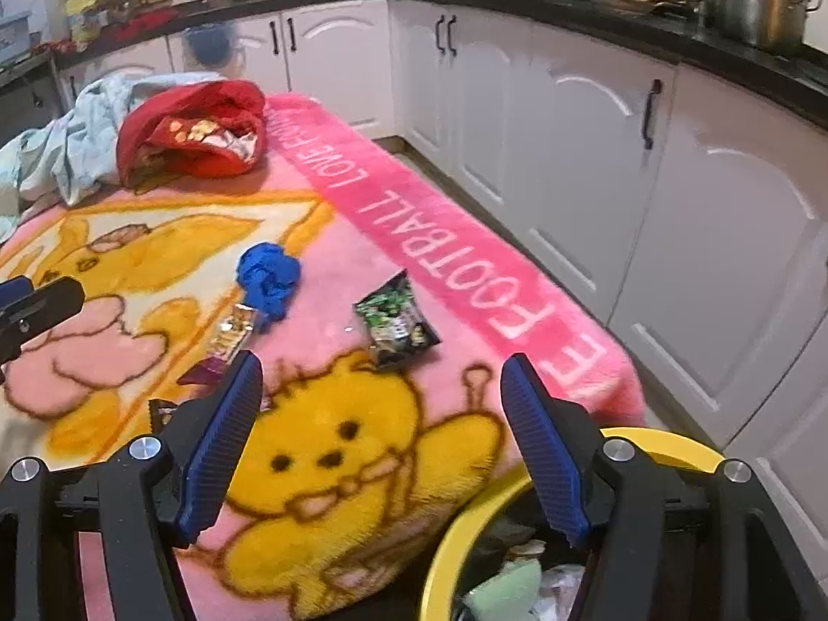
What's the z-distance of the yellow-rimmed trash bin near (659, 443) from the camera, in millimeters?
~265mm
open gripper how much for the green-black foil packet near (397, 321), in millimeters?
~40mm
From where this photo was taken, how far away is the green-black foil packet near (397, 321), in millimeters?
~313mm
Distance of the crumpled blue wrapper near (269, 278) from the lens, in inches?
~13.5in
